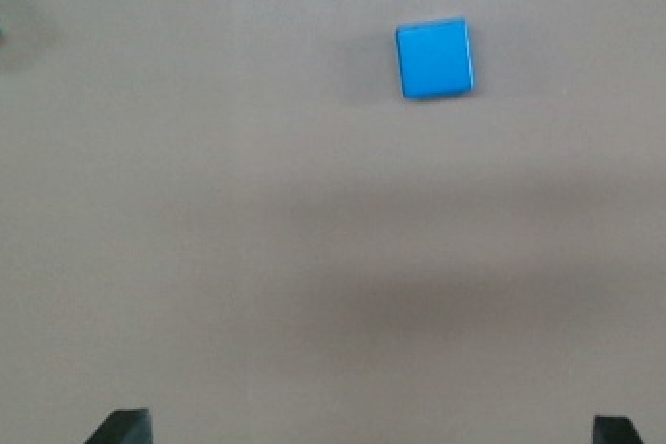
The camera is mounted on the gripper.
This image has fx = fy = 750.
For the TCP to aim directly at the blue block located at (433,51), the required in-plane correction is 0.7 inches right and 3.7 inches up.
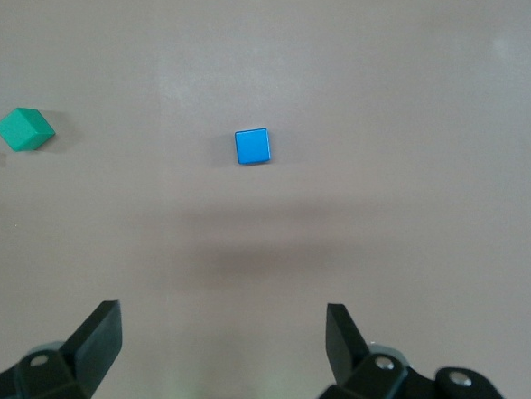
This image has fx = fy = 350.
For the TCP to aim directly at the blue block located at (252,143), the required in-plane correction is 0.7 inches right and 3.0 inches up.
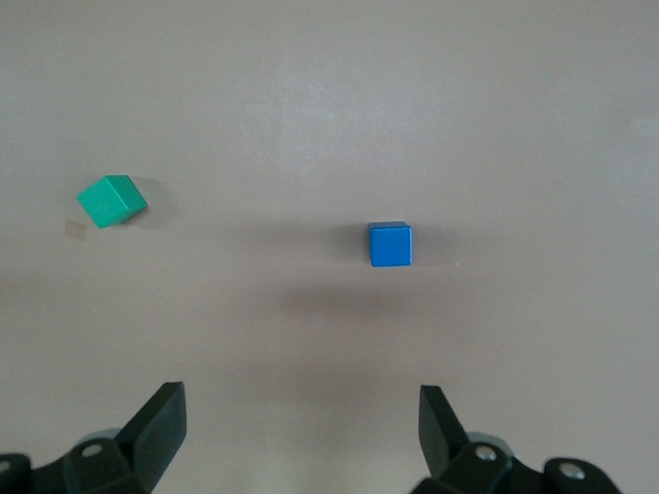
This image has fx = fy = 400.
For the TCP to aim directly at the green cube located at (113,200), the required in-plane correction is 10.0 inches left and 3.2 inches up.
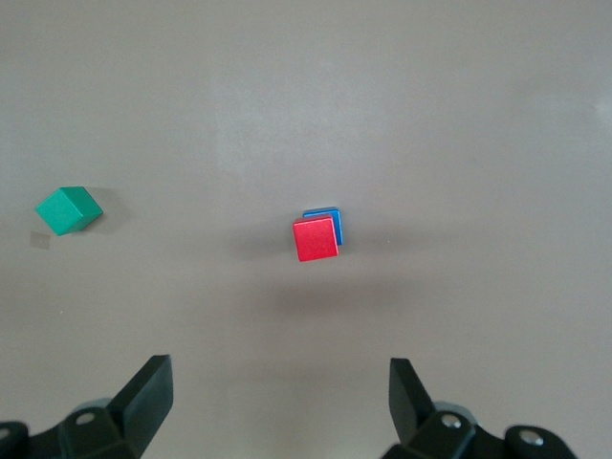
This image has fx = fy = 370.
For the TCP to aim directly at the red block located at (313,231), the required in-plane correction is 0.8 inches right and 1.0 inches up.
